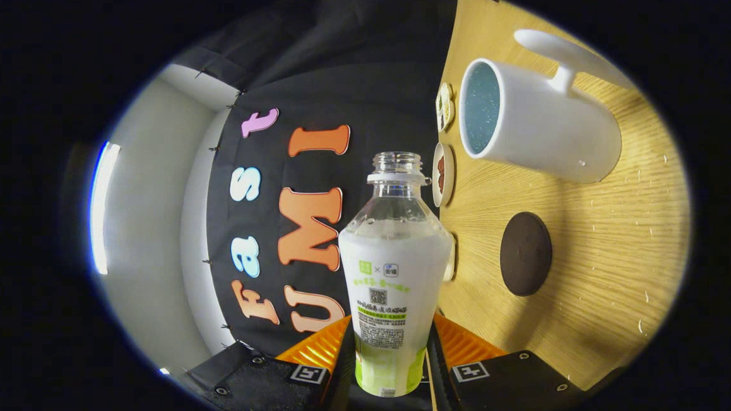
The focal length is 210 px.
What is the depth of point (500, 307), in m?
0.206
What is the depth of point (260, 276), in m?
0.837
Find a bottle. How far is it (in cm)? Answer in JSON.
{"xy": [395, 241], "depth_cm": 8.6}
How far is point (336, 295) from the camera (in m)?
0.781
